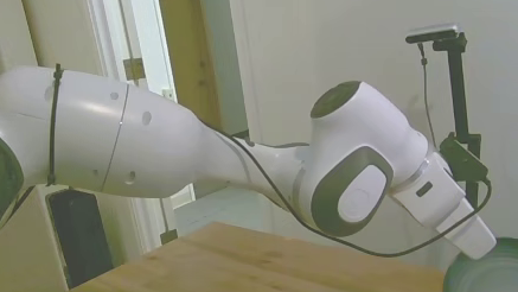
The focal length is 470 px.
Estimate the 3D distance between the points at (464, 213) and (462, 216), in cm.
0.4
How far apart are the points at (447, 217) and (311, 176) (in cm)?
16.8
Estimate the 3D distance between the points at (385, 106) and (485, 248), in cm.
20.6
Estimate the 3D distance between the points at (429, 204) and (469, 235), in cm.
6.0
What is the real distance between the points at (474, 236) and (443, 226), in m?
0.04
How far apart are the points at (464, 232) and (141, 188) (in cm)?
36.3
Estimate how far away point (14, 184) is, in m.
0.36
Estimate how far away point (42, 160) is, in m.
0.39
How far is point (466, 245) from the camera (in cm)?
54.9
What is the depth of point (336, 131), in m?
0.52
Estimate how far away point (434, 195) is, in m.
0.54
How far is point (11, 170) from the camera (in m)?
0.37
